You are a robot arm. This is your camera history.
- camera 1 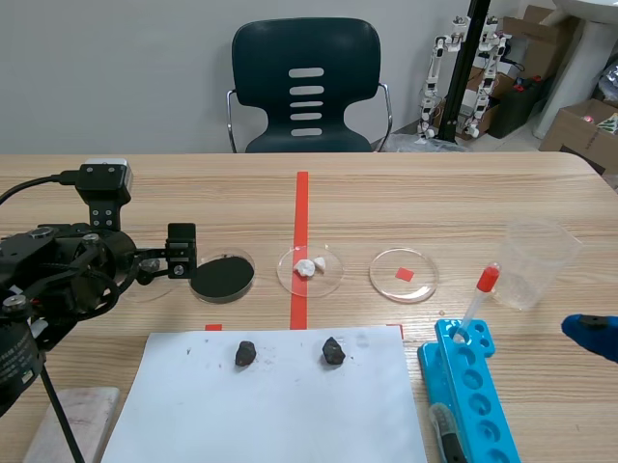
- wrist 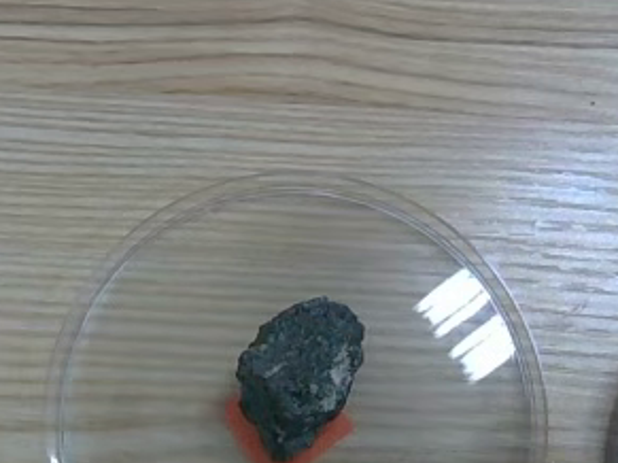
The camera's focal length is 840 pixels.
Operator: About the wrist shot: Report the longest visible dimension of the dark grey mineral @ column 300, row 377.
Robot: 2.8 cm.
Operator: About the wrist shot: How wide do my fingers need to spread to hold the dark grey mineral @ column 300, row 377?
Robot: 2.0 cm.
